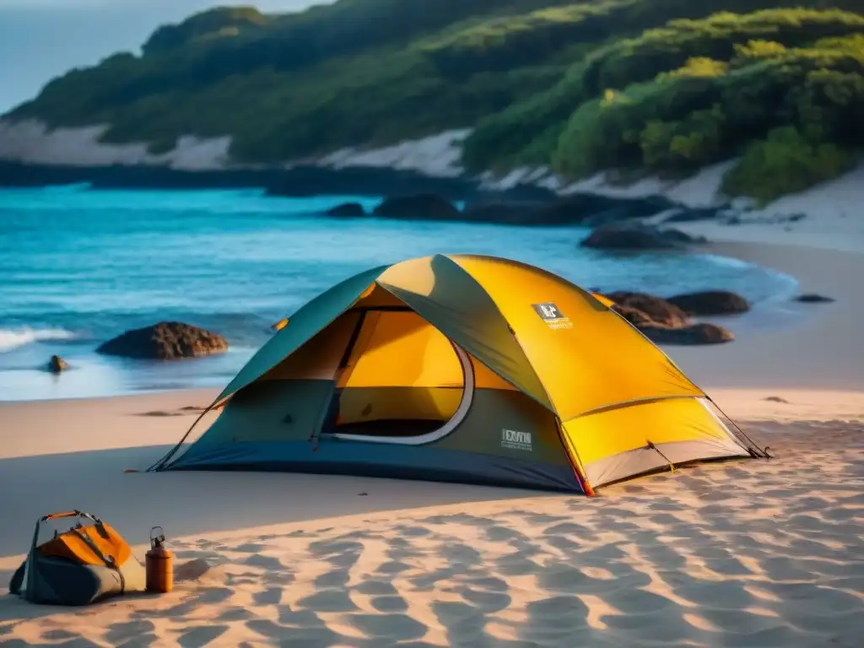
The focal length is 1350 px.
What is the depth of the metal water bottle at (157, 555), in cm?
540.6
